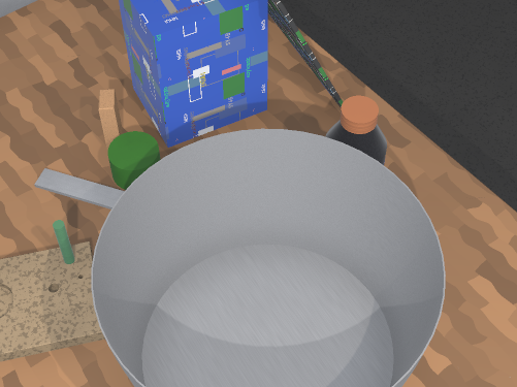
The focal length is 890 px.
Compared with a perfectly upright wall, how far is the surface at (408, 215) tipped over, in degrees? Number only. 7
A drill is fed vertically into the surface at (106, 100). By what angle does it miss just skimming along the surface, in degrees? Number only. 90
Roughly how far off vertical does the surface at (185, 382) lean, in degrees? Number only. 90
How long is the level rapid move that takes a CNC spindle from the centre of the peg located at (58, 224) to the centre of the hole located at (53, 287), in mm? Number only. 30
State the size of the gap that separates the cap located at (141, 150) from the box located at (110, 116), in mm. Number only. 6
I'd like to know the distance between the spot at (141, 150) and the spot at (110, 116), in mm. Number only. 42
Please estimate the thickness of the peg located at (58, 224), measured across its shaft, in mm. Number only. 9
